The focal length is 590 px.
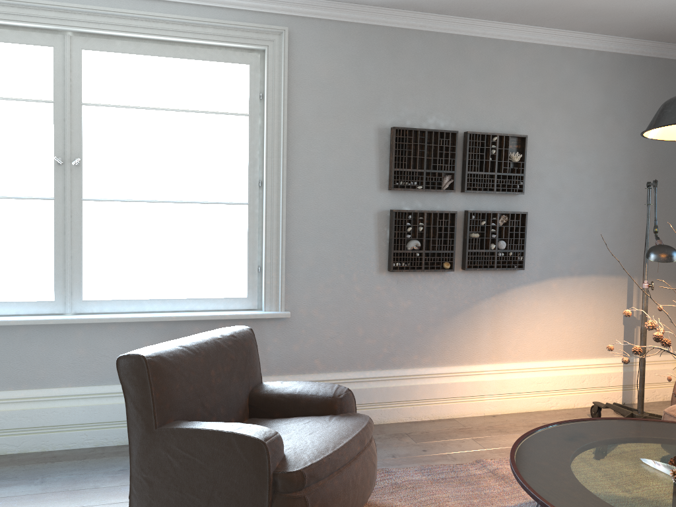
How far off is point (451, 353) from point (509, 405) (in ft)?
1.94

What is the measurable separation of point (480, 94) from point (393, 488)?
2.65 m

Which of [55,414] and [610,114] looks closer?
[55,414]

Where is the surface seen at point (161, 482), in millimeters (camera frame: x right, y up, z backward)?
(-709, -933, -2349)

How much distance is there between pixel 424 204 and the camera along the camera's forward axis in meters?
4.00

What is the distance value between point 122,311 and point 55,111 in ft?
4.03

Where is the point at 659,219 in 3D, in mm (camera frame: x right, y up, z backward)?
(2491, 234, -4540)

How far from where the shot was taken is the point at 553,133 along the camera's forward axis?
4248mm

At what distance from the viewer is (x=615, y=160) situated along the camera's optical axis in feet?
14.5

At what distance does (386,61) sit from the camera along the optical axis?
153 inches

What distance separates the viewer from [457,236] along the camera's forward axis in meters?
4.08

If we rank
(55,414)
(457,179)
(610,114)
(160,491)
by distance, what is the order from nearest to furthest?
(160,491), (55,414), (457,179), (610,114)

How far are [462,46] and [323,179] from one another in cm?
136

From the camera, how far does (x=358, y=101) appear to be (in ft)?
12.6

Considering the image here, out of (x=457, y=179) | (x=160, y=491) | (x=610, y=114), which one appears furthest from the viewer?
(x=610, y=114)

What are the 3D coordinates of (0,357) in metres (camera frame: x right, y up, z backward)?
(-1.92, -0.61, -3.33)

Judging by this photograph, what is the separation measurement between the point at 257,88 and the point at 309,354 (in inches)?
68.4

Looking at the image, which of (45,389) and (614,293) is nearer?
(45,389)

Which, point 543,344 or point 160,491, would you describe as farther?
point 543,344

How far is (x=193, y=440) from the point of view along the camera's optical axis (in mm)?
2277

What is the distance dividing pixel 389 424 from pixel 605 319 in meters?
1.88

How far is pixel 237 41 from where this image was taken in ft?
11.8

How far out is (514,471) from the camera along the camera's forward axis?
203 cm
